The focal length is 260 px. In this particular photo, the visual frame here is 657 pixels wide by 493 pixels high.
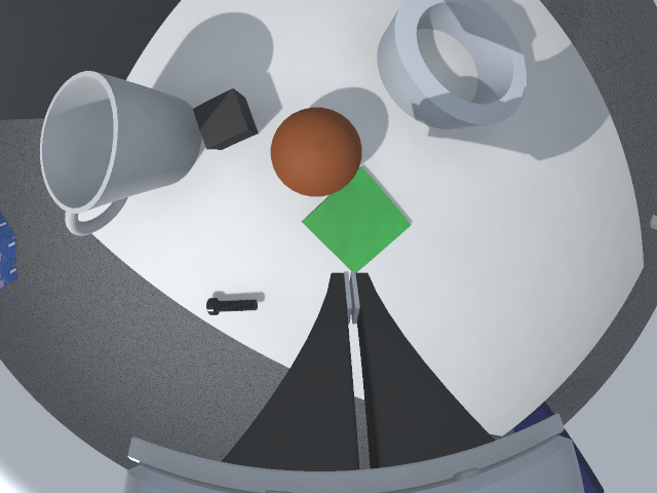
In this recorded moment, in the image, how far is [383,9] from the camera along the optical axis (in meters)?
0.141

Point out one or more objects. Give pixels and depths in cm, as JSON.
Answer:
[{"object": "ball", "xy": [316, 152], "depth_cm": 12.8}, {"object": "mug", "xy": [139, 148], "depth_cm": 10.0}, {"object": "bolt", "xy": [230, 305], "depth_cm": 20.9}, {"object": "block", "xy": [225, 120], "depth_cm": 14.2}, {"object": "tile", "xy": [357, 221], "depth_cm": 19.6}]

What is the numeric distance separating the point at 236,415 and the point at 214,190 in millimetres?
1438

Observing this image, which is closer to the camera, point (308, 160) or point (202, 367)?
point (308, 160)

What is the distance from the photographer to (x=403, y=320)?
0.235m

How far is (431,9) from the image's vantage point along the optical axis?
0.365 feet

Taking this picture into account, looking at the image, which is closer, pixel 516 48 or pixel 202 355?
pixel 516 48

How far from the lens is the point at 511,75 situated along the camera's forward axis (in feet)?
0.394

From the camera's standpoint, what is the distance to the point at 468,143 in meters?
0.181

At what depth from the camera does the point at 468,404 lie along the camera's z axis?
0.990ft

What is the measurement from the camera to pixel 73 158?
103mm

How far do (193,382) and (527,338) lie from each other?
136.2cm

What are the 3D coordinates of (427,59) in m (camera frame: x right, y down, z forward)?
(0.078, -0.148, 0.157)

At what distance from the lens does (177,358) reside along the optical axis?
1.003 metres

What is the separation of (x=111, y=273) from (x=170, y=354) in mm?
466

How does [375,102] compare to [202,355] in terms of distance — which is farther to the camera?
[202,355]

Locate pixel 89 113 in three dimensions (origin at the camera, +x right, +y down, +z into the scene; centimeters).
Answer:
(-15.7, -8.8, 10.2)

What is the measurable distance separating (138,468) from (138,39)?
70.0cm
